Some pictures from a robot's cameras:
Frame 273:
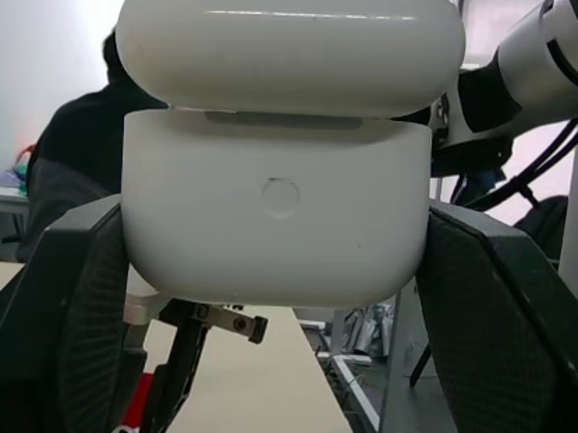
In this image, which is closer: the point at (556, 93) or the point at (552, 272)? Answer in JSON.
{"result": "point at (552, 272)"}
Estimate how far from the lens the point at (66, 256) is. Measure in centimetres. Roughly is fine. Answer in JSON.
{"result_cm": 7}
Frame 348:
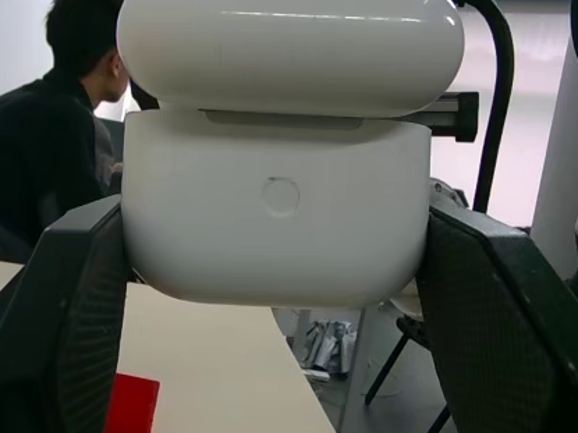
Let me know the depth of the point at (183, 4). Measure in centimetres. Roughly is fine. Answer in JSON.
{"result_cm": 7}
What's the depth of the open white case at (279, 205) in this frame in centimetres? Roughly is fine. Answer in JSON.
{"result_cm": 9}
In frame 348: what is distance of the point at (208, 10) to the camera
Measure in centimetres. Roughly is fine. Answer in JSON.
{"result_cm": 7}
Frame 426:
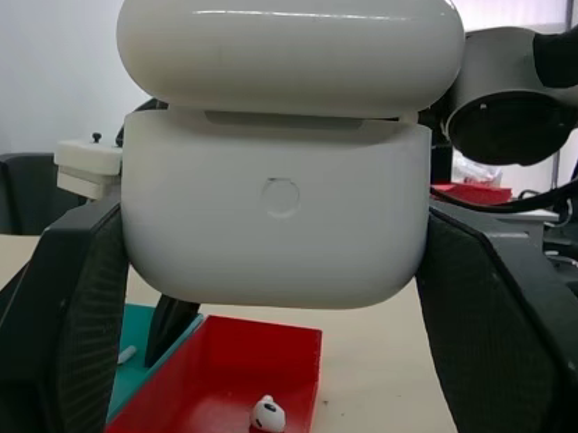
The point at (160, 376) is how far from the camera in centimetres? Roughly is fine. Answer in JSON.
{"result_cm": 29}
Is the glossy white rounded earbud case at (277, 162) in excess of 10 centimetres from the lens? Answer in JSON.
{"result": false}
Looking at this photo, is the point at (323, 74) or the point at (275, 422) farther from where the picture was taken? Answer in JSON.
{"result": "point at (275, 422)"}
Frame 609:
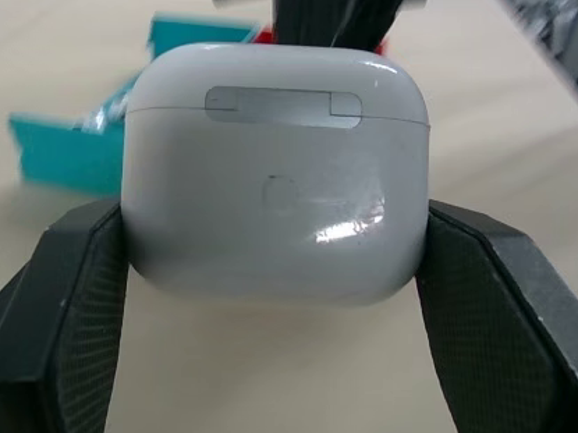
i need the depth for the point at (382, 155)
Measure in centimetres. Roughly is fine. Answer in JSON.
{"result_cm": 9}
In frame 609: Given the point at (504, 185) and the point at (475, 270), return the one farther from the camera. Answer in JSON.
{"result": "point at (504, 185)"}
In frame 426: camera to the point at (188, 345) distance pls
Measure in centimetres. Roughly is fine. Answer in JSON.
{"result_cm": 33}
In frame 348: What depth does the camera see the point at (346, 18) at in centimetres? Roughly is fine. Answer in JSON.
{"result_cm": 8}
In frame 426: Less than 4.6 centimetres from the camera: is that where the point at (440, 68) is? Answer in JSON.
{"result": false}
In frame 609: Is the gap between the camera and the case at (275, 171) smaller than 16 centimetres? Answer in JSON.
{"result": true}
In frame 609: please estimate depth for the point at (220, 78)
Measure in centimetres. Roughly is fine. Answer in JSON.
{"result_cm": 9}
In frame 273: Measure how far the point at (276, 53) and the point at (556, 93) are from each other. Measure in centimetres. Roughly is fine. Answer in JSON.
{"result_cm": 28}
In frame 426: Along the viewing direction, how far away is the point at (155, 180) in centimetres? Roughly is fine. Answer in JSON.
{"result_cm": 9}
